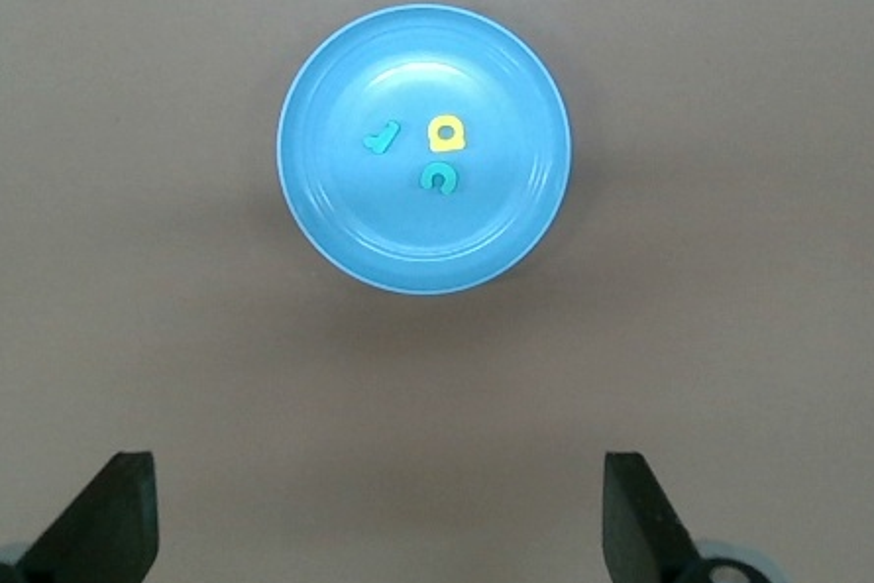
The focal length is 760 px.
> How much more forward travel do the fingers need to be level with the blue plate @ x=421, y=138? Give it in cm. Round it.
about 37cm
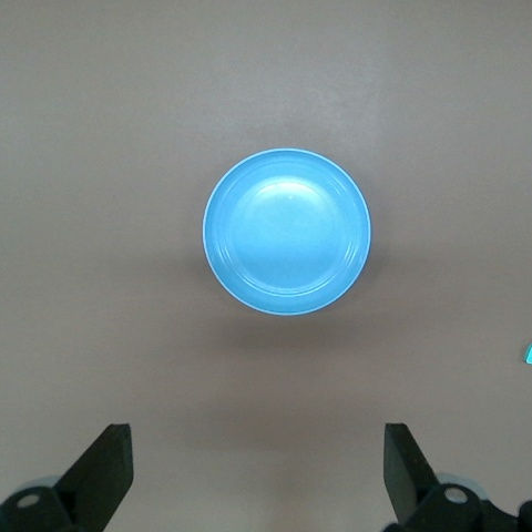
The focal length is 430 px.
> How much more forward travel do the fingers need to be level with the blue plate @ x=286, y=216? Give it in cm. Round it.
about 37cm
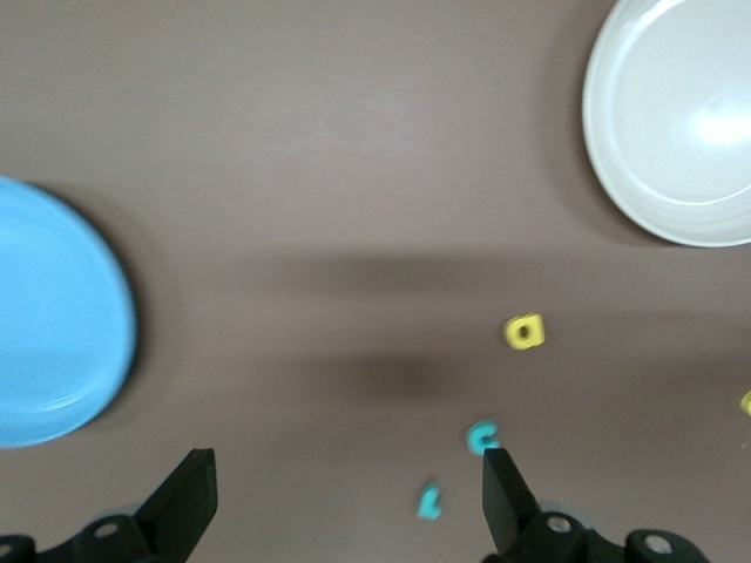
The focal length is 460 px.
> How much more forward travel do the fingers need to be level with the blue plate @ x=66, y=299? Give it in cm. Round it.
about 17cm
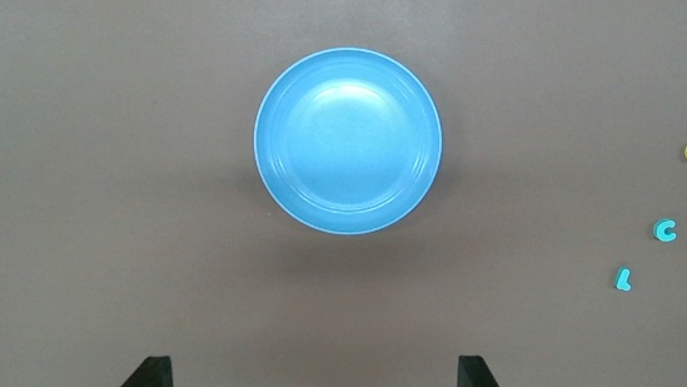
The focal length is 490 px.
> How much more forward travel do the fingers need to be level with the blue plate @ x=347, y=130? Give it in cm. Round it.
about 37cm
